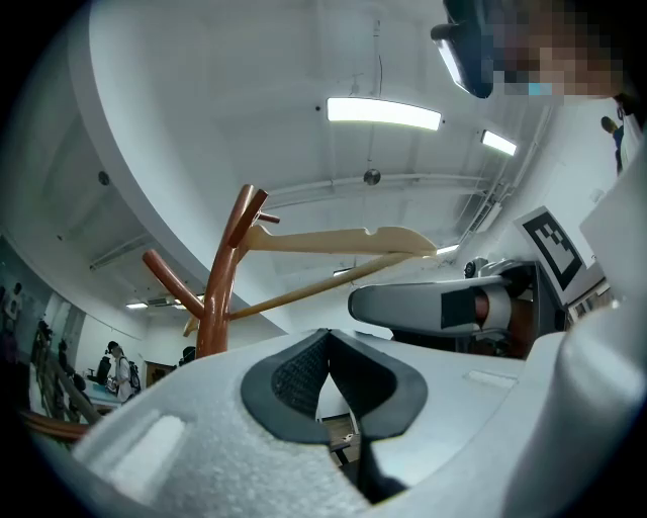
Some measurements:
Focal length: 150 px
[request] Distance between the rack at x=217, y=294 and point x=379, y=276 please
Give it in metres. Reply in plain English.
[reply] The distance is about 4.20 meters.
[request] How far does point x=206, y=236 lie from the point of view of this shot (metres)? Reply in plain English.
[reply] About 1.18 meters from the camera.
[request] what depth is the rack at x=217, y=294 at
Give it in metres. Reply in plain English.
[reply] Roughly 0.15 meters.
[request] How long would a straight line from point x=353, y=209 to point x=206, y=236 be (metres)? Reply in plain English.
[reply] They're about 2.20 meters apart.
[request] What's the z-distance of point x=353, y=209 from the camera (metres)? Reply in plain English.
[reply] The camera is 2.57 meters from point x=353, y=209.
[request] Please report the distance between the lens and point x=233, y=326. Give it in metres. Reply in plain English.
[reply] The camera is 3.71 meters from point x=233, y=326.
